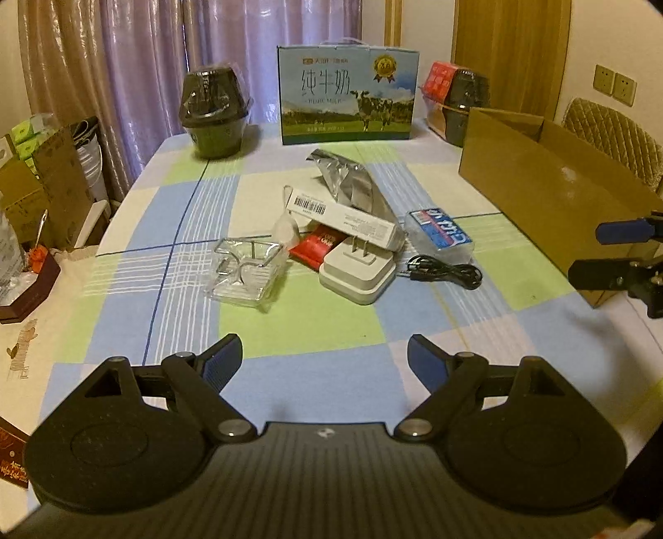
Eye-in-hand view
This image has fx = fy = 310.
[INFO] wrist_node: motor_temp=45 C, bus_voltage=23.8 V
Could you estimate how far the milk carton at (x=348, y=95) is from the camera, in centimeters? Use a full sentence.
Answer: The camera is separated from the milk carton at (x=348, y=95) by 53.0 centimeters.
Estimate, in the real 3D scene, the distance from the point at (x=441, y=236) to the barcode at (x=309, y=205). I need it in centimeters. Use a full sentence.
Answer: The 3D distance between the point at (x=441, y=236) and the barcode at (x=309, y=205) comes to 14.8 centimeters.
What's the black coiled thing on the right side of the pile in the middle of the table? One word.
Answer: Cable
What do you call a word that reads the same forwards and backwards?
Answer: A palindrome
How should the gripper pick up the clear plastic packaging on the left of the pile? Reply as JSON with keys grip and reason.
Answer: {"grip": "light pinch on opposite sides", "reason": "thin plastic can crush easily"}
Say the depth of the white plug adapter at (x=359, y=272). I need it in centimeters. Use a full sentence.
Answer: The white plug adapter at (x=359, y=272) lies at roughly 28.9 centimeters from the camera.
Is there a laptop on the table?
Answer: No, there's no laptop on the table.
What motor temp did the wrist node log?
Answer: The wrist node logged a motor temp of 45 C.
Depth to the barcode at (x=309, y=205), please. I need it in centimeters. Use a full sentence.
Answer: Relative to the camera, the barcode at (x=309, y=205) sits at a depth of 32.3 centimeters.
